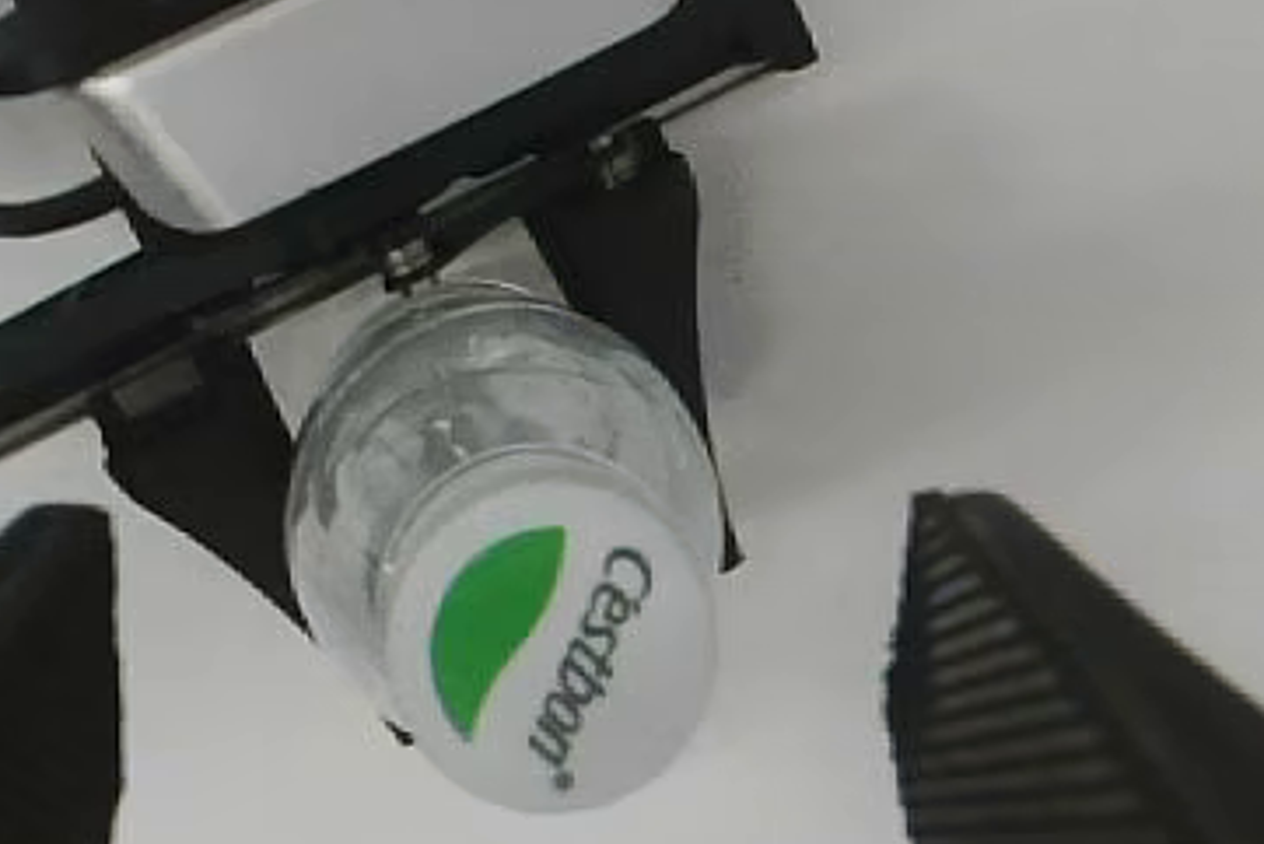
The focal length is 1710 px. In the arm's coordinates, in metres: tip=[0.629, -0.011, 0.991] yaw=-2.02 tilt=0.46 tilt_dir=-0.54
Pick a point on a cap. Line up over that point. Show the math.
Cap: pixel (558, 667)
Spot straight below the gripper: (500, 560)
Gap right in the image ≈ 0.006 m
Gap up in the image ≈ -0.009 m
Image right, in the arm's axes = (cos(yaw), sin(yaw)) = (cos(-2.02), sin(-2.02)) = (-0.434, -0.901)
Image up, in the arm's axes = (-sin(yaw), cos(yaw)) = (0.901, -0.434)
Move = gap right × image right + gap up × image up = 0.006 × (-0.434, -0.901) + (-0.009) × (0.901, -0.434) = (-0.011, -0.002) m
Goal = tip + move = (0.629, -0.011) + (-0.011, -0.002) = (0.618, -0.013) m
Distance to move = √((-0.011)² + (-0.002)²) = 0.011 m
Lined up before the move (within 0.02 m)? 0.011 < 0.02, so yes
